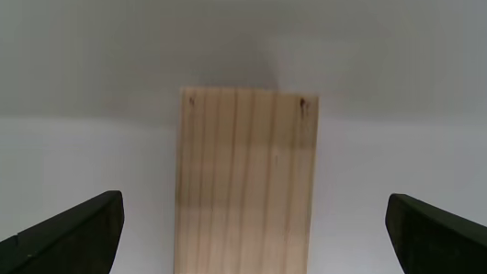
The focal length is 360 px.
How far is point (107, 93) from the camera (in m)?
0.149
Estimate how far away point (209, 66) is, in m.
0.148
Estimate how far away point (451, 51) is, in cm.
14.9
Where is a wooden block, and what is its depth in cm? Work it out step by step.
Pixel: (246, 141)
Edges: (176, 223), (308, 230)
Span in pixels = √((308 − 176)² + (230 − 223)²) = 132 px
Real span ≈ 3.5 cm
Depth = focal length × real span ÷ span in pixels = 360 × 3.5 ÷ 132 = 9.5 cm
